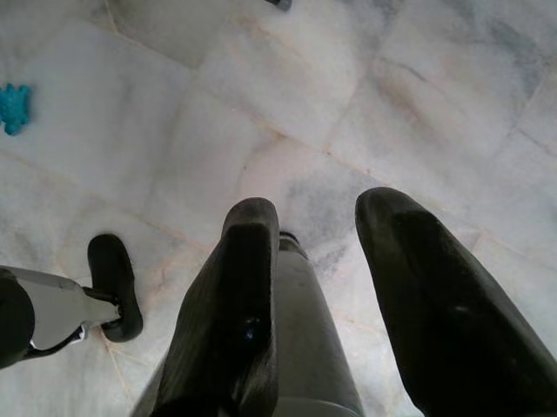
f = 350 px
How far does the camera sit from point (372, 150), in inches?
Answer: About 24.4 in from the camera.
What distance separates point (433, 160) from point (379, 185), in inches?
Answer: It's about 4.2 in.
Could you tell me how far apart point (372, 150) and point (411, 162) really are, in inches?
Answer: About 2.9 in apart.
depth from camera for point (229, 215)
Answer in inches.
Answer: Around 3.9 in.
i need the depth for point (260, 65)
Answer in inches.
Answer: Point (260, 65) sits about 24.6 in away.
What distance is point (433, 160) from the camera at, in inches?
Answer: It's 24.4 in away.
